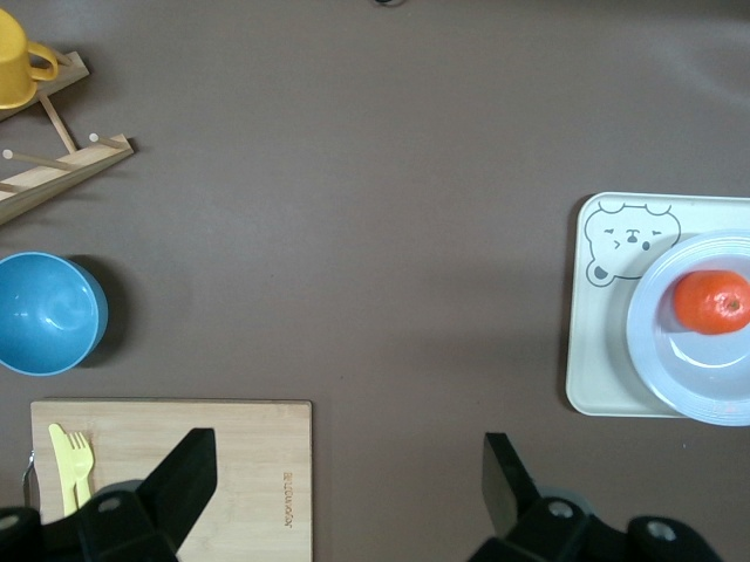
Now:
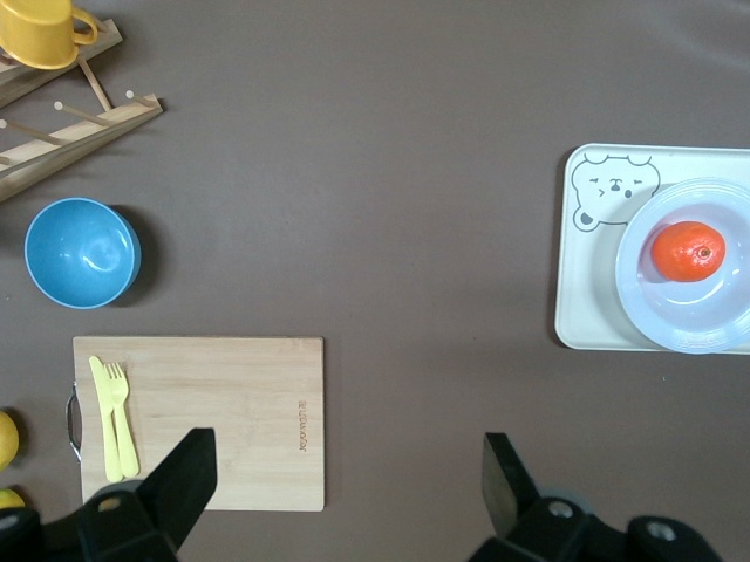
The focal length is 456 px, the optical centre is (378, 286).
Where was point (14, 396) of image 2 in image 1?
out of view
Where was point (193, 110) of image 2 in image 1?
[168, 152]
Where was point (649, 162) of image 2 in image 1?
[669, 211]
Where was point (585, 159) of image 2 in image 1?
[599, 208]
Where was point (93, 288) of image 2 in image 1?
[53, 350]
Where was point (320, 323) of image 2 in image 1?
[307, 387]
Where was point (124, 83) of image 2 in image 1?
[91, 121]
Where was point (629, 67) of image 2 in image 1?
[647, 108]
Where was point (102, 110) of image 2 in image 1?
[65, 151]
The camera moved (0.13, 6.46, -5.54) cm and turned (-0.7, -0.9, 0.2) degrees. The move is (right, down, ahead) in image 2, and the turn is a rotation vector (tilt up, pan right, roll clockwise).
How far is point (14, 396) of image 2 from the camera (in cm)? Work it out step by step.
Match in image 1: out of view, so can't triangulate
Estimated depth: about 61.4 cm
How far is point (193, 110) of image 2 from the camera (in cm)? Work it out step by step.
Match in image 1: (168, 152)
Lens distortion: small
With the camera's turn undone = (168, 152) rotated by (0.7, 0.9, -0.2) degrees = (175, 148)
Parallax in y = 148 - 110 = 38 px
Pixels from centre = 148 - 286 = -138 px
Depth = (focal length * move down - pixels from centre * move ahead) / parallax = (456 * 6.46 - (-138) * (-5.54)) / 38 = (2945.76 - 764.52) / 38 = 2181.24 / 38 = 57.4 cm
